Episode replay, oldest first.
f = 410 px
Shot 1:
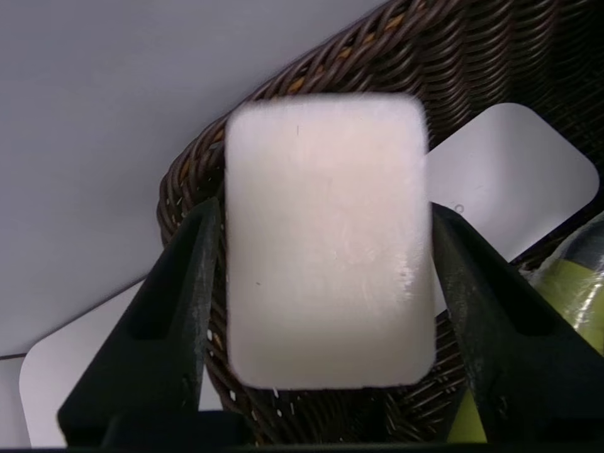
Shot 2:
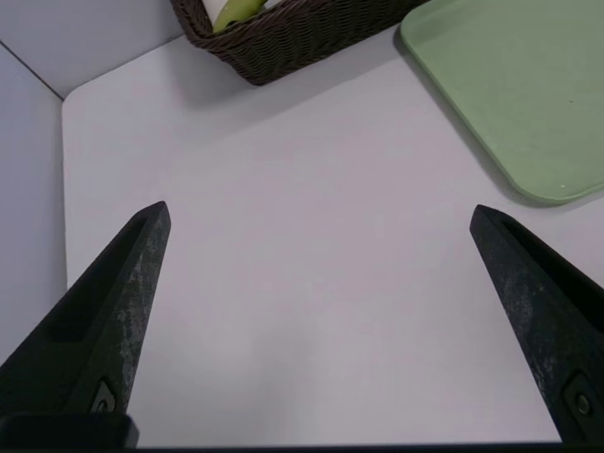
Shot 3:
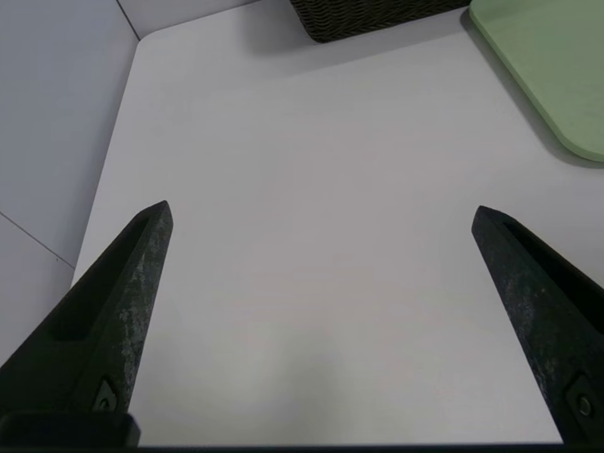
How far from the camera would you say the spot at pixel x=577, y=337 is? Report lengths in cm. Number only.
7.8
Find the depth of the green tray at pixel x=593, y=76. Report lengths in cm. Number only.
35.4
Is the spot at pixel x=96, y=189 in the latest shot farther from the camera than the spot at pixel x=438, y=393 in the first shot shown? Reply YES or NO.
YES
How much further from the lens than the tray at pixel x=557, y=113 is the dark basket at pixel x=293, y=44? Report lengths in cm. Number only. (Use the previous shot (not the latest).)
6.5
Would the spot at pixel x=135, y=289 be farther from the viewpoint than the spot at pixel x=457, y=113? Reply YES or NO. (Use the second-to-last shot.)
NO
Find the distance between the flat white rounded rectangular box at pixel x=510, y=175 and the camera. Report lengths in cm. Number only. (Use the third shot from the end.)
21.1
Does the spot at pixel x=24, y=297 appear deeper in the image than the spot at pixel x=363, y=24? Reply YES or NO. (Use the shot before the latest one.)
NO
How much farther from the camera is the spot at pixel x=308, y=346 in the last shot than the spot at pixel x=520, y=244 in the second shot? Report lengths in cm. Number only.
17.0
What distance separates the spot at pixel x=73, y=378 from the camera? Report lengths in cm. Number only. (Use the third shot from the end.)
28.9
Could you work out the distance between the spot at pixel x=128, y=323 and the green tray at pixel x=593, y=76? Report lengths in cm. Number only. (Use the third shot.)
42.2
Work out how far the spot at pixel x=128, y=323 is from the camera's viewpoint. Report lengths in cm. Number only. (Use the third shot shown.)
8.6
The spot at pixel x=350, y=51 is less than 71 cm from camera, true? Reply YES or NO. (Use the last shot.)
YES
